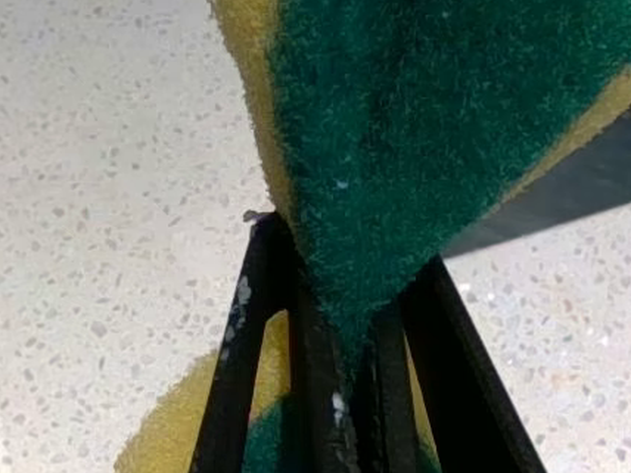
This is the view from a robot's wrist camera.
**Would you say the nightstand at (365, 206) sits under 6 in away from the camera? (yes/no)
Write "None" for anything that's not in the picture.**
None

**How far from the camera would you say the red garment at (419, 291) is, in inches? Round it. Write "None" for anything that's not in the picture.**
None

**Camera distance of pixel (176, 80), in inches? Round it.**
Pixel (176, 80) lies at roughly 15 in from the camera.

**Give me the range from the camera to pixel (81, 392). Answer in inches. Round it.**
The camera depth at pixel (81, 392) is 13 in.

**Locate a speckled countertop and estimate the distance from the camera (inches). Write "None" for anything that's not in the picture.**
(74, 100), 15 in

